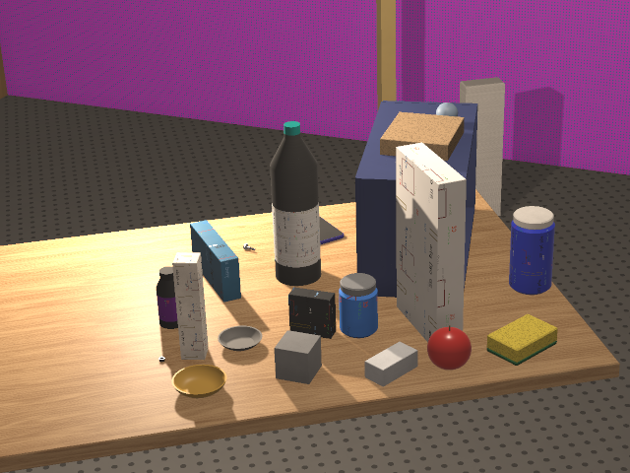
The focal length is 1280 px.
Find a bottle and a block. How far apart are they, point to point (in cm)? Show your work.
Bottle: pixel (295, 210), depth ≈ 235.5 cm
Block: pixel (297, 357), depth ≈ 210.4 cm
Difference across the image ≈ 24.7 cm
Depth difference = 235.5 - 210.4 = 25.1 cm
Total distance = √(difference across the image² + depth difference²) = √(24.7² + 25.1²) = 35.2 cm
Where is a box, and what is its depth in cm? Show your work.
Pixel: (190, 305)
Edge pixels: (177, 307), (204, 304)
Size in pixels = √((204 - 177)² + (307 - 304)²) = 27 px
Actual size ≈ 4.7 cm
Distance = focal length × actual size / size in pixels = 1280 × 4.7 / 27 = 222.8 cm
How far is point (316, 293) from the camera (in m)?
2.237
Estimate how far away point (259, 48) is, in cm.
519.9
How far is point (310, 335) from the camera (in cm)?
214.5
